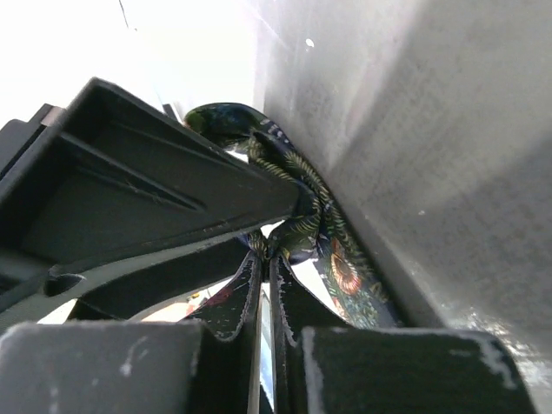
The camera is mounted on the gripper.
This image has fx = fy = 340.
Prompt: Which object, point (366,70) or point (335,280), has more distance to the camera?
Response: Point (335,280)

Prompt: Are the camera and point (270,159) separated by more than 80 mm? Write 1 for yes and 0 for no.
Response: 1

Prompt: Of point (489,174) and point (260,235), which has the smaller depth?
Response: Point (489,174)

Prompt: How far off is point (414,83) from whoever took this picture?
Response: Approximately 77 mm

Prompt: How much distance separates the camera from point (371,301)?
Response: Approximately 127 mm

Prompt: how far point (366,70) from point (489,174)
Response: Approximately 41 mm

